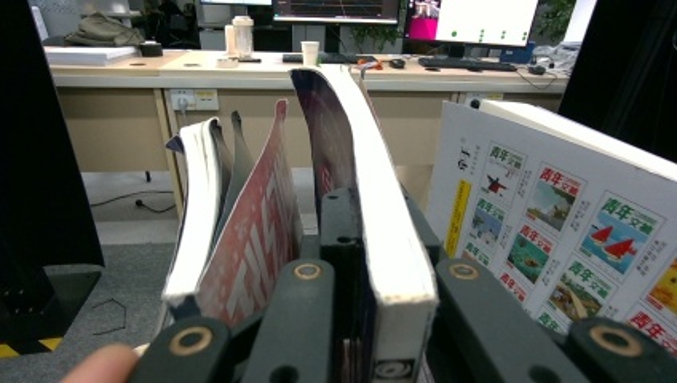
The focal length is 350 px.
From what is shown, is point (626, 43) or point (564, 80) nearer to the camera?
point (626, 43)

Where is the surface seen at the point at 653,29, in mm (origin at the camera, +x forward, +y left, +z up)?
(1063, -975, 501)

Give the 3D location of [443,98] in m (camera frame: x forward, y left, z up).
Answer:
(1.488, -0.454, 0.404)

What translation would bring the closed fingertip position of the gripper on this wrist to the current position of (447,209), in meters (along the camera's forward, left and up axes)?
(0.141, -0.071, -0.006)

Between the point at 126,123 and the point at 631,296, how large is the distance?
154.0 cm

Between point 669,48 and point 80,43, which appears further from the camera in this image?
point 80,43

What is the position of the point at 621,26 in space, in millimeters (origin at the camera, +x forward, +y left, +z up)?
(1093, -904, 527)

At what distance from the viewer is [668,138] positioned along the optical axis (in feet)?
3.658

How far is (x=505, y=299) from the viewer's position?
2.47 inches

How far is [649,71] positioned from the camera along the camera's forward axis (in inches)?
42.66

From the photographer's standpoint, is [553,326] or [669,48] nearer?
[553,326]

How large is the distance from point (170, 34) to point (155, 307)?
445.2 centimetres

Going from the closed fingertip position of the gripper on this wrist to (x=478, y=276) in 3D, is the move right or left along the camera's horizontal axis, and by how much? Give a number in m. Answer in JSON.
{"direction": "right", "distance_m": 0.018}

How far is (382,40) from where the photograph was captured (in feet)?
10.518

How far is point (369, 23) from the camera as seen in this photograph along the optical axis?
5.375ft

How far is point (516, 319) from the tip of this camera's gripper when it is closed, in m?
0.061

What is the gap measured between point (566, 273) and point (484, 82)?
1.408 metres

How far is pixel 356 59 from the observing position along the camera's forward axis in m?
1.573

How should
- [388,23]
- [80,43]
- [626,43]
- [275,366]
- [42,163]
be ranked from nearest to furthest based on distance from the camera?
1. [275,366]
2. [42,163]
3. [626,43]
4. [80,43]
5. [388,23]

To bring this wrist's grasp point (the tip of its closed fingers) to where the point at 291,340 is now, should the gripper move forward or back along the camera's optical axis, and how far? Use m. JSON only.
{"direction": "back", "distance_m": 0.059}

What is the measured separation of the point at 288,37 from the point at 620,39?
2.854m

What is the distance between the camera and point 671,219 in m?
0.133

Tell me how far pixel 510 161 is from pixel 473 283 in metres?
0.156

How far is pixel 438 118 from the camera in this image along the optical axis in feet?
5.071

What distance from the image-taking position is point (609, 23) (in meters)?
1.092

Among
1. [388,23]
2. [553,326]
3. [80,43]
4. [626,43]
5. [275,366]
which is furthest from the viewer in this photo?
[388,23]

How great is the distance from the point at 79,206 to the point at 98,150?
1.233ft
